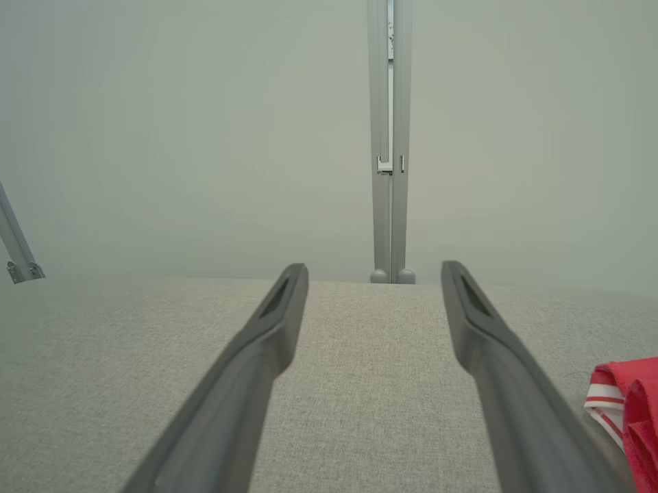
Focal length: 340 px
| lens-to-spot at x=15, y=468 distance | 26.3 centimeters |
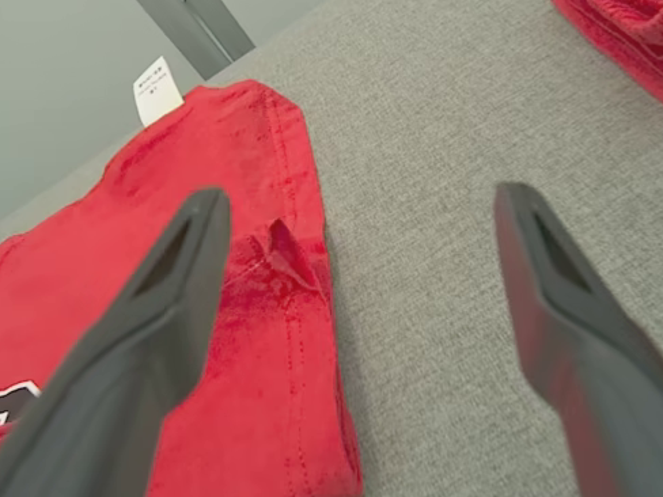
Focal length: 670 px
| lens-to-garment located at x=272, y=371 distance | 23.1 centimeters |
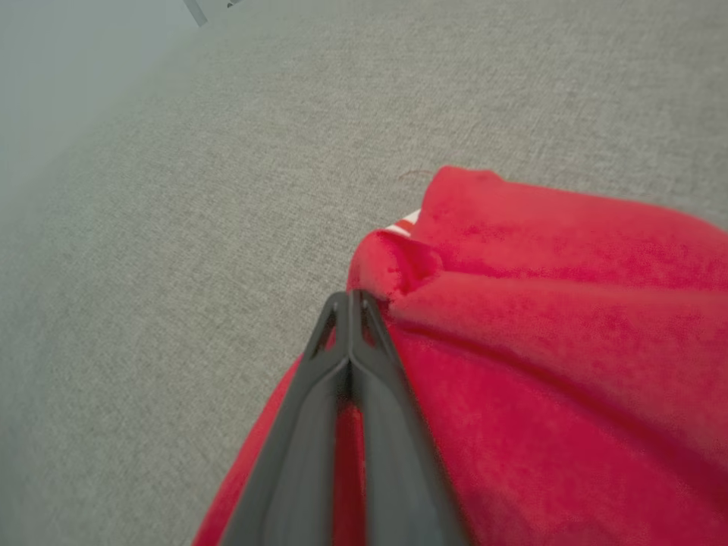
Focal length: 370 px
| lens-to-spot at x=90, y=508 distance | 12.8 centimeters |
